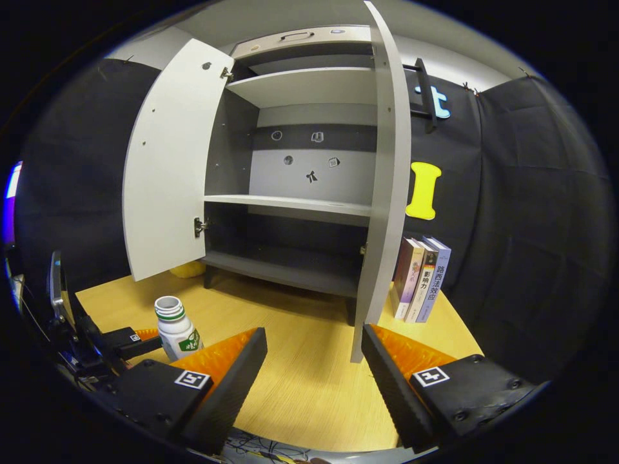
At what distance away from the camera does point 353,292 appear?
47.5 cm

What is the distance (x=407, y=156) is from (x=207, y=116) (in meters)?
0.558

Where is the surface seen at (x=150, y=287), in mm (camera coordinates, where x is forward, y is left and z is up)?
(554, 573, -220)

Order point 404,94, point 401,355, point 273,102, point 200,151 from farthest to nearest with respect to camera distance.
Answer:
1. point 273,102
2. point 200,151
3. point 404,94
4. point 401,355

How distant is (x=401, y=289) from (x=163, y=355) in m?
0.657

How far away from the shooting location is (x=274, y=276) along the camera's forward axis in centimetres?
51.6

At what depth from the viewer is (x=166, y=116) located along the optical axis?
12.62 inches

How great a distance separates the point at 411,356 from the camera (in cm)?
8.8

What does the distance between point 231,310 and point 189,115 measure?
2.065 ft

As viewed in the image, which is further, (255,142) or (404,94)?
(255,142)

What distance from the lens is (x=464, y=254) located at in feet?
2.712

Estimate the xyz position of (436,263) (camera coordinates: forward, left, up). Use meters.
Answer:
(0.442, -0.320, -0.087)

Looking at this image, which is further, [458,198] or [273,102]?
[458,198]

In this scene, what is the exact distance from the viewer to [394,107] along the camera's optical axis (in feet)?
0.513

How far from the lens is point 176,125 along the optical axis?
14.23 inches

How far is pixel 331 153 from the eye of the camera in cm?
64.4

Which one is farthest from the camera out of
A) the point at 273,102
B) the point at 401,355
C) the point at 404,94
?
the point at 273,102

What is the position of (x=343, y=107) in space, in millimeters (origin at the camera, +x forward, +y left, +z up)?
(592, -117, 496)

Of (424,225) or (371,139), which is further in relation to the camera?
(424,225)

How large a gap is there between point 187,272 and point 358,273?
2.012 ft

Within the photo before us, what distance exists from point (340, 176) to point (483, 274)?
88.0cm

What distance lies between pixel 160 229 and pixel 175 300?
10.15 inches

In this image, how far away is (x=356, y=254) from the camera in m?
0.691
